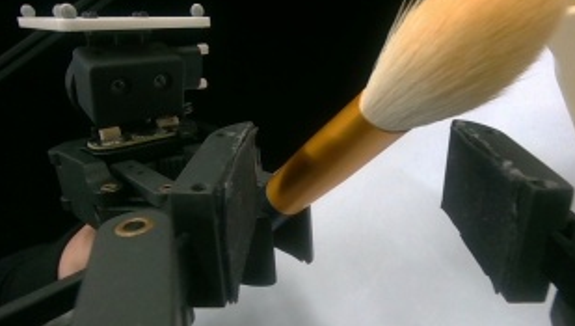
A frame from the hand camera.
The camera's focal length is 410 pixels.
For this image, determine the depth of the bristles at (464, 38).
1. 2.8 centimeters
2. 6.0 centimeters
2.
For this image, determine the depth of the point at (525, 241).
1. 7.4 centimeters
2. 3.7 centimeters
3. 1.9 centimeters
1.
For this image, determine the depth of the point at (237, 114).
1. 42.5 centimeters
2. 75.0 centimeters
2.
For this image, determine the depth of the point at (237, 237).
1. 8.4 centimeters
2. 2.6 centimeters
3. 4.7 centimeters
1.
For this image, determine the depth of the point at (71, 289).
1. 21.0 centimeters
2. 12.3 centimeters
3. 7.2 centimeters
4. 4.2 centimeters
3.
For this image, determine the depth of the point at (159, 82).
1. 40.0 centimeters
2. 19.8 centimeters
2.
